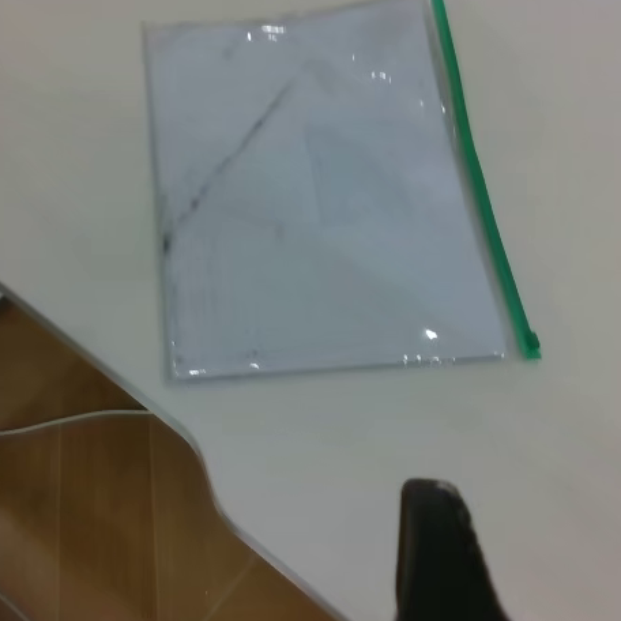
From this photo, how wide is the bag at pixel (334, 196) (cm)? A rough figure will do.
22 cm
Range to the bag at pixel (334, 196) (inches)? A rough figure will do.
23 in
